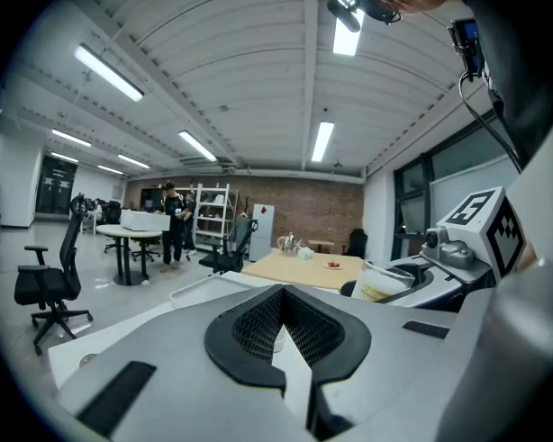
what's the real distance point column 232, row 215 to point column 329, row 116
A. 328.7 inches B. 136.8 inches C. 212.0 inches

B

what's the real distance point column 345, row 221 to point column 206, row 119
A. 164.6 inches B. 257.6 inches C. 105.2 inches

A

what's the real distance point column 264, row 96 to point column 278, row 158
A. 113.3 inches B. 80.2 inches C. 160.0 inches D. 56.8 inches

B

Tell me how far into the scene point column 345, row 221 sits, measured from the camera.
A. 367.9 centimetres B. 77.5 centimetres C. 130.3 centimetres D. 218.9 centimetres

A

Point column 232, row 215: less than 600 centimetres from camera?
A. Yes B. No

A

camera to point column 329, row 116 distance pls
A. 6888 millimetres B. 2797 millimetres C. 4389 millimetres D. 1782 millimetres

D

